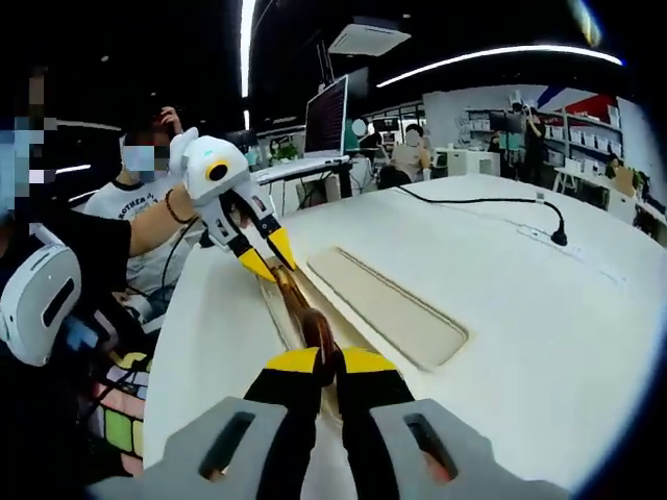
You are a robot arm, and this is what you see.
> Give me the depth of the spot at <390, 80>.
Estimated at 3731 mm.
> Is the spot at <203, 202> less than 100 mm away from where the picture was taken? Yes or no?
no
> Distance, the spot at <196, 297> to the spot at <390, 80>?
Around 5414 mm, point to point.
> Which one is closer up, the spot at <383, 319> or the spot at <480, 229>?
Going with the spot at <383, 319>.
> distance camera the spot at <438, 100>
Close to 4037 mm.
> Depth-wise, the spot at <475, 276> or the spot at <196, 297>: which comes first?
The spot at <475, 276> is closest.
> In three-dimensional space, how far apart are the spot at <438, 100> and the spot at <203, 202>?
About 5980 mm.
